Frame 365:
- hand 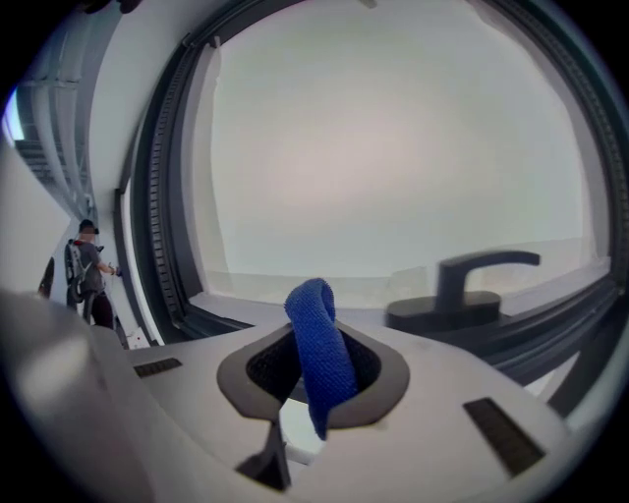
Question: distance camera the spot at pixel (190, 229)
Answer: 24.2 cm

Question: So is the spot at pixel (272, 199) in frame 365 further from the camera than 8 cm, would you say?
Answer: yes

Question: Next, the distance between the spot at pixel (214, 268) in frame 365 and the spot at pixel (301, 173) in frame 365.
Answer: 22.6 cm

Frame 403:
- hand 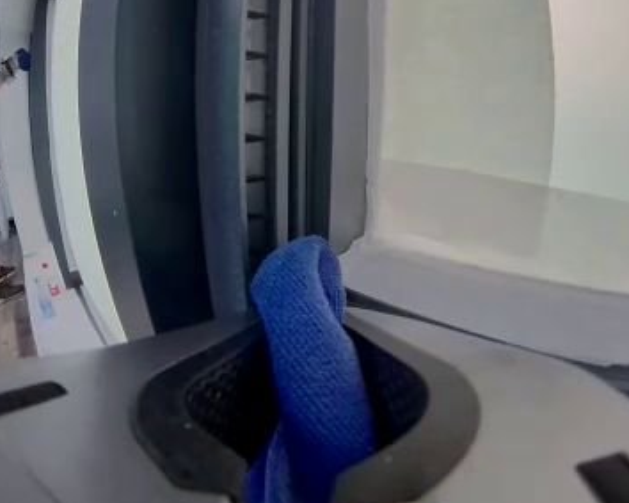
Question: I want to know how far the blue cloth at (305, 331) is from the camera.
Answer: 8.4 cm

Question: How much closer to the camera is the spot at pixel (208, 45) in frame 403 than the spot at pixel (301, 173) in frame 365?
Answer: 9.1 cm

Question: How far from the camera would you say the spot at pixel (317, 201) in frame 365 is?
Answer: 16.0 cm

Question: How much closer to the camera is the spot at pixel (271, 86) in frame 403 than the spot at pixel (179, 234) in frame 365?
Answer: 13.9 cm

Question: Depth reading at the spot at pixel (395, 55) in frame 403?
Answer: 10.9 cm

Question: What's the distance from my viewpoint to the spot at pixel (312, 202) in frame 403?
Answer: 10.9 cm

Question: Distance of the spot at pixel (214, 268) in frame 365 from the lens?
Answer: 24.3 cm

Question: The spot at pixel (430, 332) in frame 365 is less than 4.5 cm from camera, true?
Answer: no

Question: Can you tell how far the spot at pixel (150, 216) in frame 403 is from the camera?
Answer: 9.2 cm

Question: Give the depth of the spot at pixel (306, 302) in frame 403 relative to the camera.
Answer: 8.6 cm

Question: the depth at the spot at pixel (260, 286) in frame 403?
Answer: 9.4 cm

